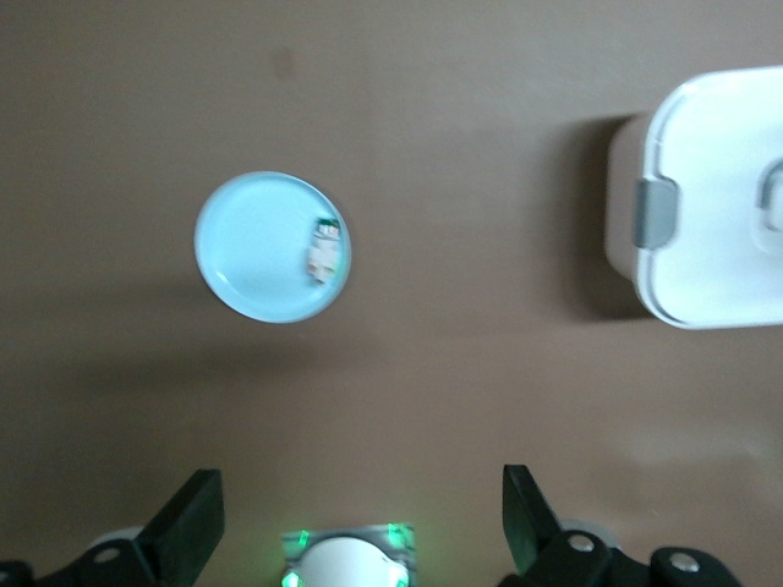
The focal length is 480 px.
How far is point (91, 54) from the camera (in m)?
0.531
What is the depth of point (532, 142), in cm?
56.7
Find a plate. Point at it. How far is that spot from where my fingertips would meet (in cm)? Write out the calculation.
Where the fingertips would meet: at (365, 477), depth ≈ 16.4 cm
Plate: at (257, 226), depth ≈ 58.5 cm
Ahead = object depth − fingertip depth = 58.5 − 16.4 = 42.1 cm
Right of the fingertips ≈ -16.0 cm
Down from the fingertips ≈ -15.1 cm
Straight-line distance = √(ahead² + right² + down²) = √(42.1² + (-16.0)² + (-15.1)²) = 47.5 cm
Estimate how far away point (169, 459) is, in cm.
67.3
